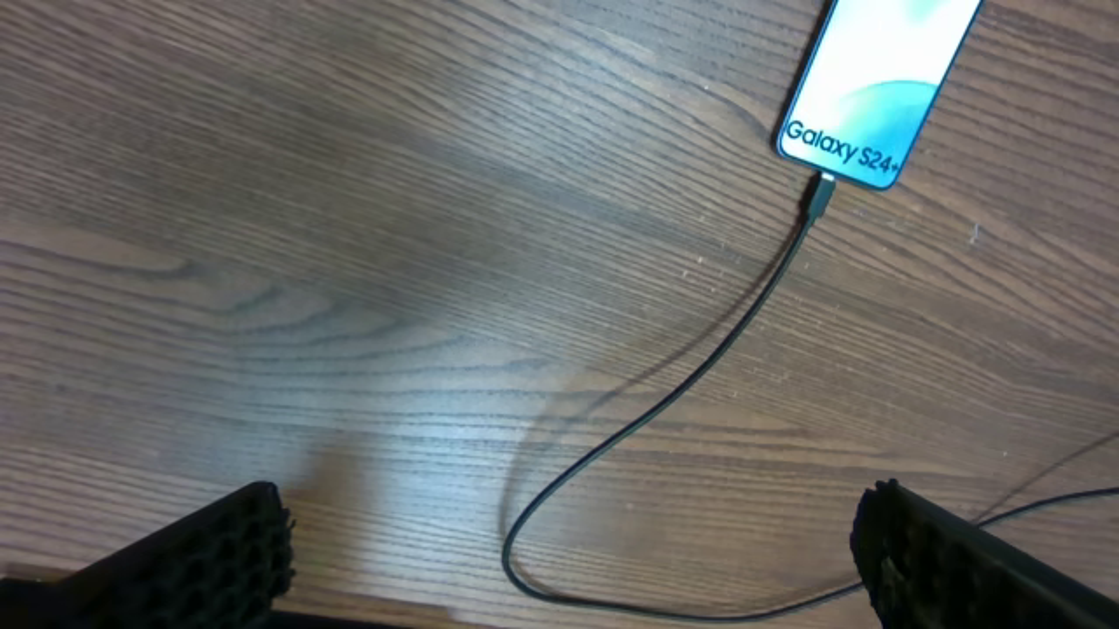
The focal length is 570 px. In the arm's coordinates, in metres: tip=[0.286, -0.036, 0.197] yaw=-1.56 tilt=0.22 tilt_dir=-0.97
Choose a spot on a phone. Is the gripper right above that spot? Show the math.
Phone: pixel (892, 41)
Going straight down, the gripper lands at: (484, 249)
Gap right in the image ≈ 0.198 m
Gap up in the image ≈ 0.102 m
Image right, in the arm's axes = (cos(yaw), sin(yaw)) = (cos(-1.56), sin(-1.56)) = (0.011, -1.000)
Image up, in the arm's axes = (-sin(yaw), cos(yaw)) = (1.000, 0.011)
Move = gap right × image right + gap up × image up = 0.198 × (0.011, -1.000) + 0.102 × (1.000, 0.011) = (0.104, -0.197) m
Target = tip + move = (0.286, -0.036) + (0.104, -0.197) = (0.390, -0.233) m
Distance to move = √(0.104² + (-0.197)²) = 0.223 m
Lined up (within 0.02 m)? 0.223 ≥ 0.02, so no
